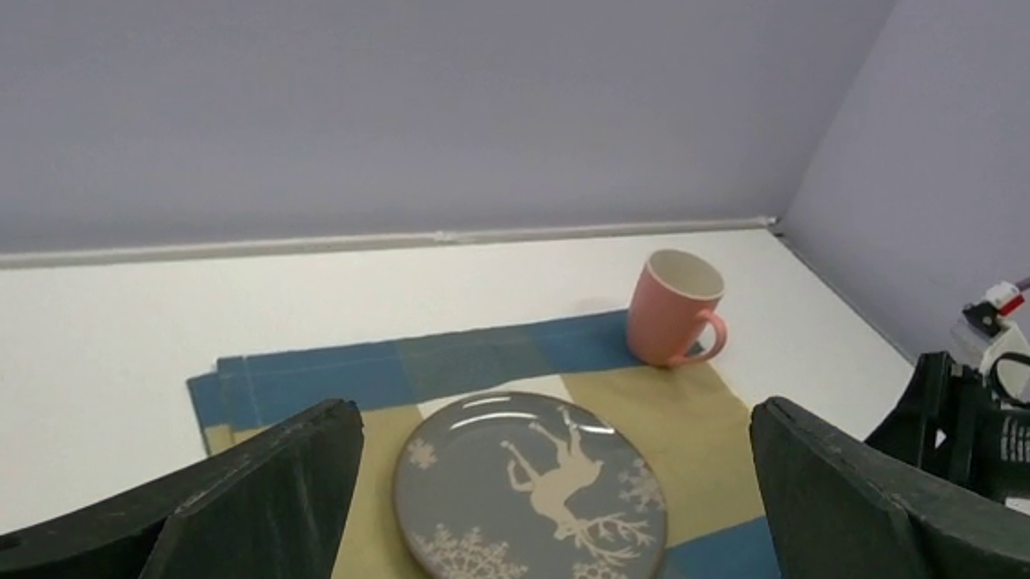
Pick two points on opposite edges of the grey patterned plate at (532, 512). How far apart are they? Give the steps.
True size ≈ 21.0 cm
Edge pixels: (395, 475), (663, 542)
Size in pixels = √((663 - 395)² + (542 - 475)²) = 276 px
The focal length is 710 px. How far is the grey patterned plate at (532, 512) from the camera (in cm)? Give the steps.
Distance = focal length × true size / size in pixels = 710 × 21.0 / 276 = 54.0 cm
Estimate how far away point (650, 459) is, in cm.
62.9
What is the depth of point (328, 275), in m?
0.706
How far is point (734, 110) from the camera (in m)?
0.916
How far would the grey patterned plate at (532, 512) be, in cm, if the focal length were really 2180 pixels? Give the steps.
Distance = focal length × true size / size in pixels = 2180 × 21.0 / 276 = 165.9 cm
